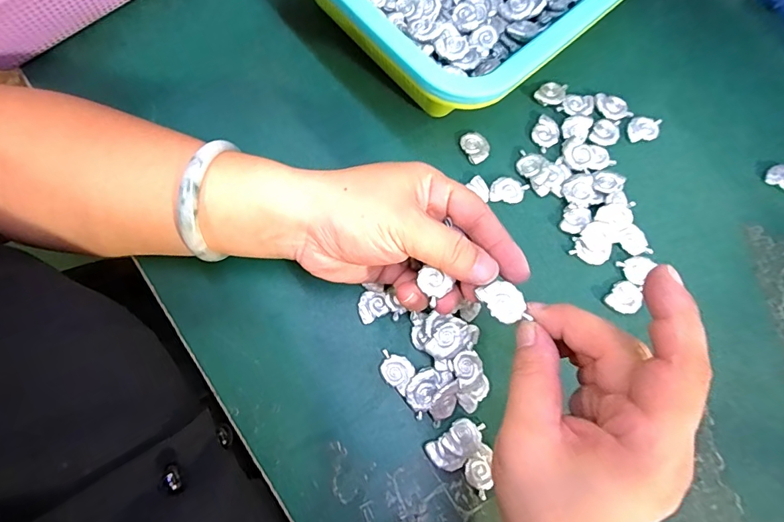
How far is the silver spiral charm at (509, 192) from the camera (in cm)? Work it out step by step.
Opposite edges: (489, 189), (527, 189)
Physical size: about 2.6 cm
Apparent size = 527 - 489 = 38 px
Focal length: about 440 px
Depth = focal length * physical size / apparent size = 440 * 2.6 / 38 = 30.1 cm
